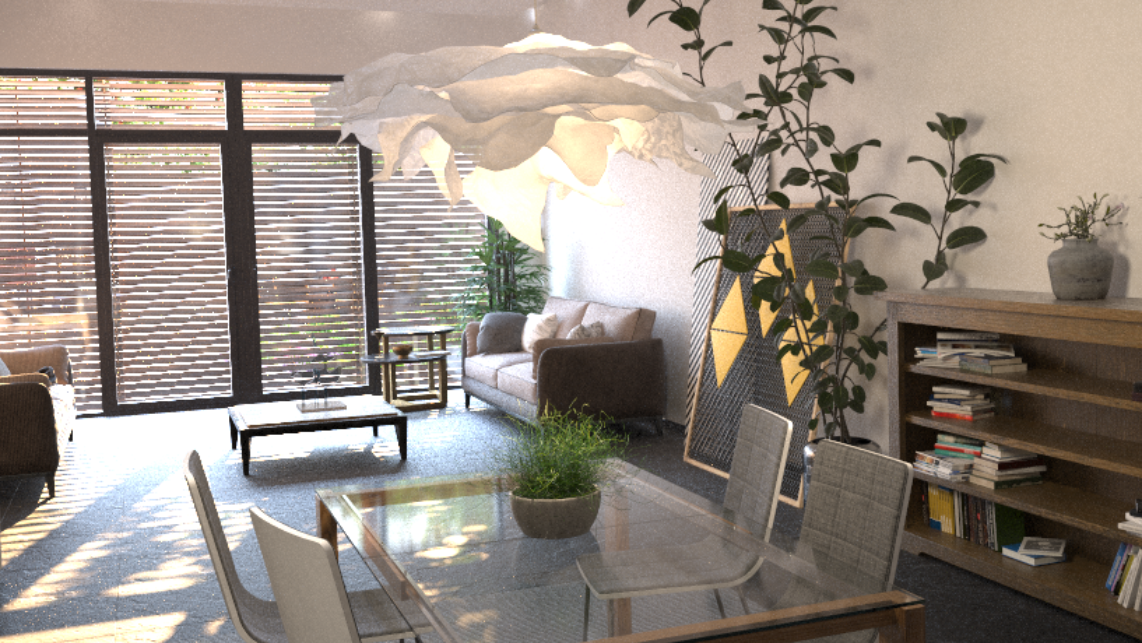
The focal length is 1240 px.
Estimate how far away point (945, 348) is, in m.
5.503
